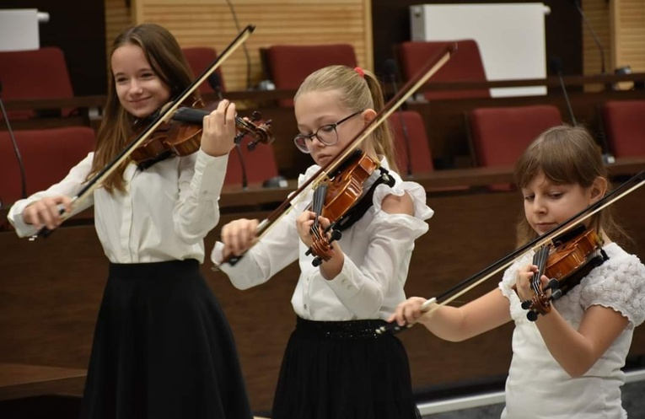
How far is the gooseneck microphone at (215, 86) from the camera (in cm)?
733.2
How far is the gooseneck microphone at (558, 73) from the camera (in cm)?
889.8
